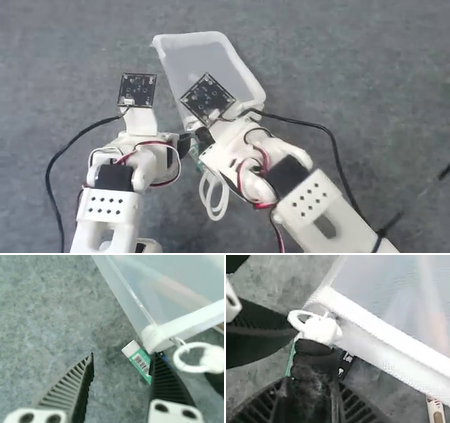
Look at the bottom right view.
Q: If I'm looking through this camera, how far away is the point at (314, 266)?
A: approx. 26 cm
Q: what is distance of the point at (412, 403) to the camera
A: approx. 24 cm
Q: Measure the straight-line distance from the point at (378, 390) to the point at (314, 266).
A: approx. 11 cm
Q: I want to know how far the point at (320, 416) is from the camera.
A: approx. 12 cm
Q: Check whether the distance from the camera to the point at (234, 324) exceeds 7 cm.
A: yes
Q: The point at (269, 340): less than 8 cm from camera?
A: no
